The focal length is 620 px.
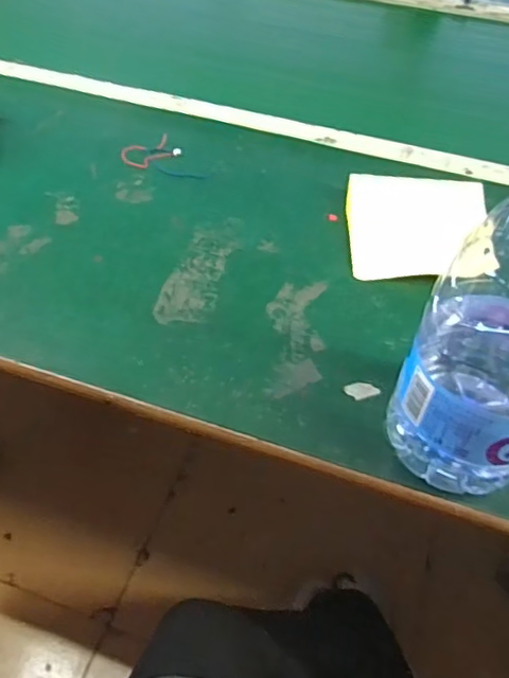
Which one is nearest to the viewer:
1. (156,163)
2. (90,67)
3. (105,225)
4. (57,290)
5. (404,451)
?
(404,451)

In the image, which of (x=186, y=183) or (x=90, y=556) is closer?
(x=186, y=183)

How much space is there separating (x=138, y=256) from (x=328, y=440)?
259 mm

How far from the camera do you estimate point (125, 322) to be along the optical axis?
545 mm

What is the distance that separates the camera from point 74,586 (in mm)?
1164

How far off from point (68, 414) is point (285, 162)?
83.1cm

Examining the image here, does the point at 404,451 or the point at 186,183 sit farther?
the point at 186,183

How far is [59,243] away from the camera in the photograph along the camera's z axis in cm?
60.8

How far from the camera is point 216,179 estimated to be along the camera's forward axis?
0.68 m

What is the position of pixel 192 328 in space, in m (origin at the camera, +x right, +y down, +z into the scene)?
(-0.056, -0.009, 0.544)

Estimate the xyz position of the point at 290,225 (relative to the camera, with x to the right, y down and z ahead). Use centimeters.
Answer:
(3.5, -11.7, 63.7)

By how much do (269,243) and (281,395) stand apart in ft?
0.61

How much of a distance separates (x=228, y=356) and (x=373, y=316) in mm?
136

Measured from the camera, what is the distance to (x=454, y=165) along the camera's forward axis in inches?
27.99

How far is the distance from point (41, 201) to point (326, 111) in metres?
0.91

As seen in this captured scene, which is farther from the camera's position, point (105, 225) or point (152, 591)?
point (152, 591)

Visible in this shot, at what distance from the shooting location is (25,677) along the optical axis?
3.471ft

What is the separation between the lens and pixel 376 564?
1.27m

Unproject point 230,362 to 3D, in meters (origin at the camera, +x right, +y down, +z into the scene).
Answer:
(-0.021, 0.019, 0.521)

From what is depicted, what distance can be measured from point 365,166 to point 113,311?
0.34 metres

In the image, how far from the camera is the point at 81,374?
0.51 metres

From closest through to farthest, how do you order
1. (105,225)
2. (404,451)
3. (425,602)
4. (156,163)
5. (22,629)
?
(404,451)
(105,225)
(156,163)
(22,629)
(425,602)

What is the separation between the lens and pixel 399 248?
1.930 ft
